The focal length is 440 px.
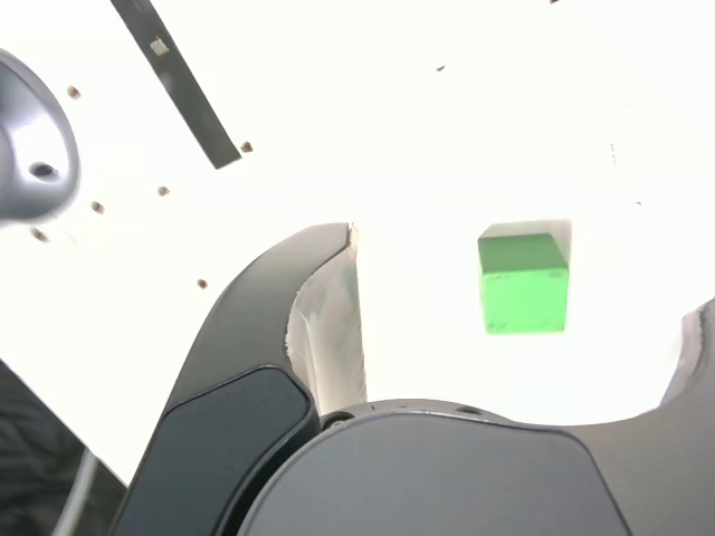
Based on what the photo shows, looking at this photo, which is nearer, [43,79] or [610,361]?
[43,79]

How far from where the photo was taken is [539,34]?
0.639 ft

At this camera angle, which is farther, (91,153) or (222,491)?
(91,153)

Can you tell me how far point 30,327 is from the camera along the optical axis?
350 mm

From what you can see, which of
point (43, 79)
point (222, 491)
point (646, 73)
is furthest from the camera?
point (43, 79)

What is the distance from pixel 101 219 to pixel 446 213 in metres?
0.222

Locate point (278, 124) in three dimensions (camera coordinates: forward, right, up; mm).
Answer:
(235, -41, 78)

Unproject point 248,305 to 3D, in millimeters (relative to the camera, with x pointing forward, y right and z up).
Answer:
(86, -21, -7)

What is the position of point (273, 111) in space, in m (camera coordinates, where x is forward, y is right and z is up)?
(0.232, -0.043, 0.084)

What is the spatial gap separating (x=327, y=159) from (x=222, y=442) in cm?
19.6

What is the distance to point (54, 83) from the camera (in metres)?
0.245

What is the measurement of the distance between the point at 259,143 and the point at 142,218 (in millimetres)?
99

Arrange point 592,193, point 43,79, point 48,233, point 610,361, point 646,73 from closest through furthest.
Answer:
1. point 646,73
2. point 592,193
3. point 43,79
4. point 610,361
5. point 48,233

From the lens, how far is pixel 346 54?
0.212m

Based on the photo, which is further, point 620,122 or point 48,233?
point 48,233

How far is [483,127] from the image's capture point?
0.218 meters

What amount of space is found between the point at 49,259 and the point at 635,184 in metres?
0.374

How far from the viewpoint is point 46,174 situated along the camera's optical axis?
25.9 centimetres

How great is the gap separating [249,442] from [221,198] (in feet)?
0.725

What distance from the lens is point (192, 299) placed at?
30.6cm

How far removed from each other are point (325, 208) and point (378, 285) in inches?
2.31

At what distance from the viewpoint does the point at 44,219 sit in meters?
0.284

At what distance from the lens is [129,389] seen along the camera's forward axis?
0.367 meters
